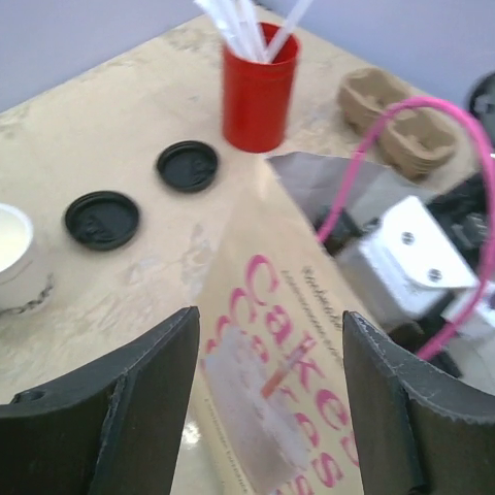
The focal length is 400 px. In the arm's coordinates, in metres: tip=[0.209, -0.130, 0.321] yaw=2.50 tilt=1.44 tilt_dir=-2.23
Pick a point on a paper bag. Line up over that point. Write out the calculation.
Paper bag: at (274, 286)
Spot straight below the gripper: (253, 409)
Offset right in the image ≈ 0.007 m
Offset up in the image ≈ 0.050 m
Image right, in the arm's axes = (cos(yaw), sin(yaw)) = (cos(2.50), sin(2.50)) = (-0.801, 0.598)
Image up, in the arm's axes = (-sin(yaw), cos(yaw)) = (-0.598, -0.801)
Move = offset right · image right + offset up · image up = 0.007 · (-0.801, 0.598) + 0.050 · (-0.598, -0.801) = (-0.036, -0.036) m
Target = tip + move = (0.209, -0.130) + (-0.036, -0.036) = (0.173, -0.166) m
Length of the move = √((-0.036)² + (-0.036)²) = 0.051 m
Lined up already (within 0.02 m)? 0.051 ≥ 0.02, so no
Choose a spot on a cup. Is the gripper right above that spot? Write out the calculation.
Cup: at (1, 268)
Spot straight below the gripper: (253, 409)
Offset right in the image ≈ -0.231 m
Offset up in the image ≈ 0.127 m
Image right, in the arm's axes = (cos(yaw), sin(yaw)) = (cos(2.50), sin(2.50)) = (-0.801, 0.598)
Image up, in the arm's axes = (-sin(yaw), cos(yaw)) = (-0.598, -0.801)
Move = offset right · image right + offset up · image up = -0.231 · (-0.801, 0.598) + 0.127 · (-0.598, -0.801) = (0.109, -0.240) m
Target = tip + move = (0.209, -0.130) + (0.109, -0.240) = (0.318, -0.370) m
Length of the move = √(0.109² + (-0.240)²) = 0.264 m
Lined up (within 0.02 m)? 0.264 ≥ 0.02, so no
